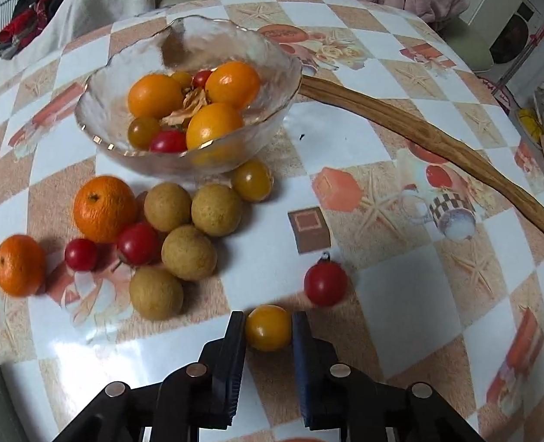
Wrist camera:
<question>Is the spot at pixel (258,349) in excess of 0.17 m from the lens? Reply YES or NO.</question>
<answer>NO</answer>
<question>How far from the camera would you say the spot at pixel (475,315) is?</question>
<answer>0.135 m</answer>
<question>Calculate the distance from the spot at pixel (258,349) to the spot at pixel (350,159).</question>
<answer>0.129 m</answer>
